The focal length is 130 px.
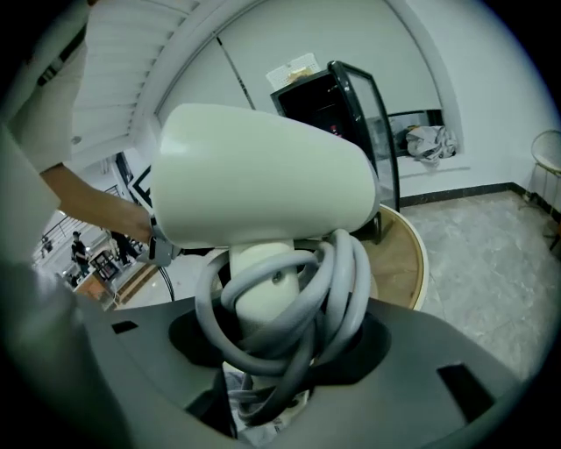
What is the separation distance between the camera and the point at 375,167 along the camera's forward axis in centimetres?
55.3

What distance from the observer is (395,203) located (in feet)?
2.674

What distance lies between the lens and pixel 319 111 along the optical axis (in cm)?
63.0

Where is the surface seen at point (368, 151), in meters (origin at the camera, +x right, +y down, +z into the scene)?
(0.442, -0.334, 0.529)

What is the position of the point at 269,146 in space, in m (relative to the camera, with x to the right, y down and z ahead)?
(-0.004, -0.034, 0.057)

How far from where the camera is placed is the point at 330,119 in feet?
2.137

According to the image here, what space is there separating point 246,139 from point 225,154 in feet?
0.039

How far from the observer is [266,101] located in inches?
41.96

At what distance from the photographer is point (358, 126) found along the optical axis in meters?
0.497

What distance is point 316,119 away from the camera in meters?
0.671

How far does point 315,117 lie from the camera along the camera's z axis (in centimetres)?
66.1

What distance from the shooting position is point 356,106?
0.446 m

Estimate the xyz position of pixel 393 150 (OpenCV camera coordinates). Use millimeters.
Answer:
(772, -465, 658)
